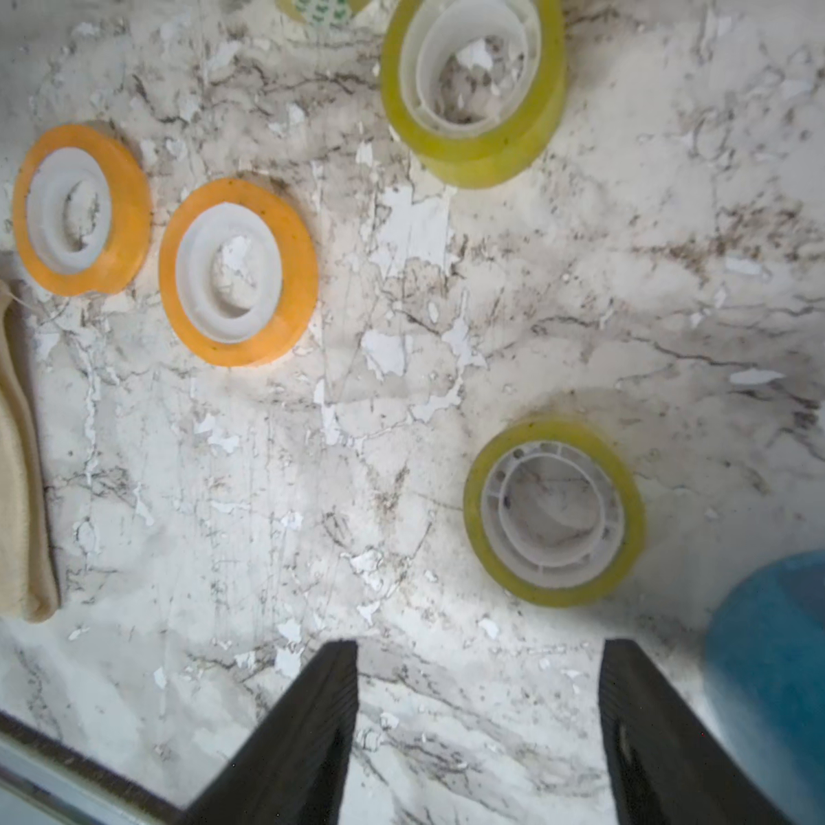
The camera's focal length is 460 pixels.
> Quick one: is the colourless tape roll located at (551, 502) under 7.6 centimeters wide?
yes
